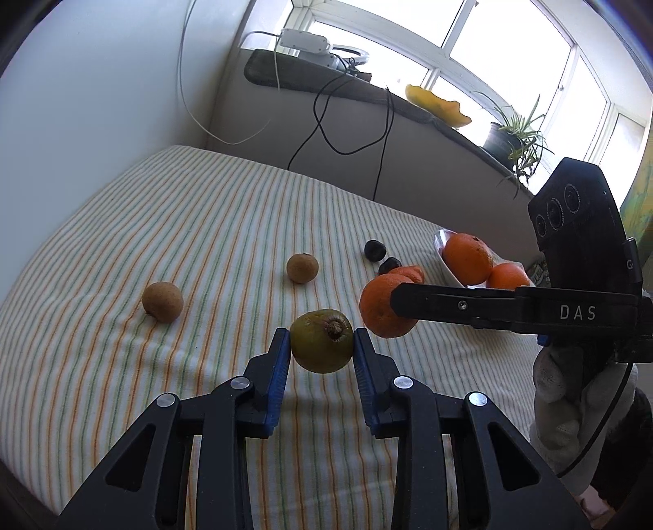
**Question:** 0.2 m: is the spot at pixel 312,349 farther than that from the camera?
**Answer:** no

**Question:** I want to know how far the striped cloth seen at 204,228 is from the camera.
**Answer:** About 0.211 m.

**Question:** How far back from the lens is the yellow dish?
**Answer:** It's about 0.446 m away.

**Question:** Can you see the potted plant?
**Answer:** yes

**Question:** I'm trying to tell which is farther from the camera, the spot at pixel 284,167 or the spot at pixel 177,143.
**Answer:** That would be the spot at pixel 284,167.

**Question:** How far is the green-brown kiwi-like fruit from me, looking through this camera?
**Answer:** The depth is 0.112 m.

